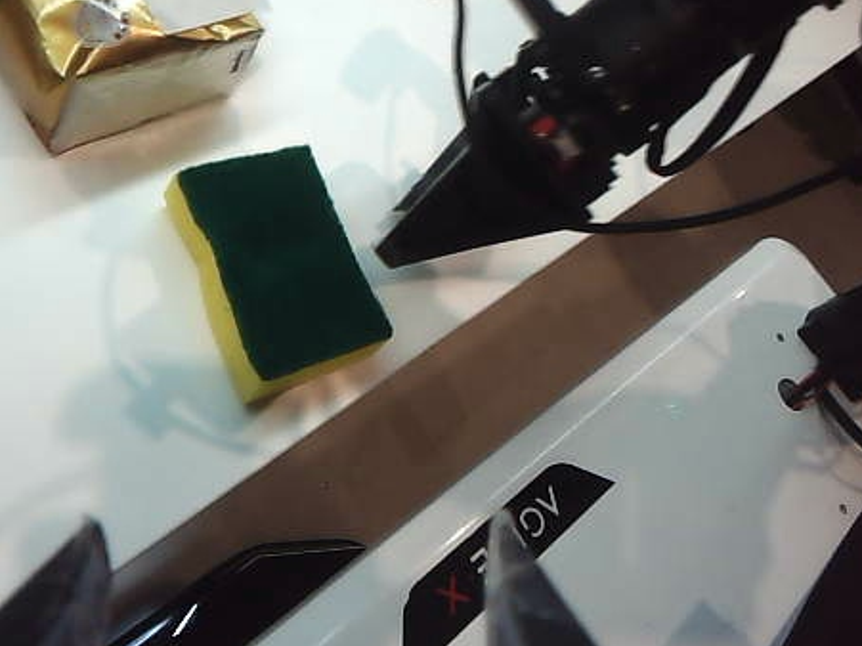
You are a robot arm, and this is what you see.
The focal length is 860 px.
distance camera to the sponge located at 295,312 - 37.8 centimetres
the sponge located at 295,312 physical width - 7.0 centimetres
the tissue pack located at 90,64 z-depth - 35.5 centimetres
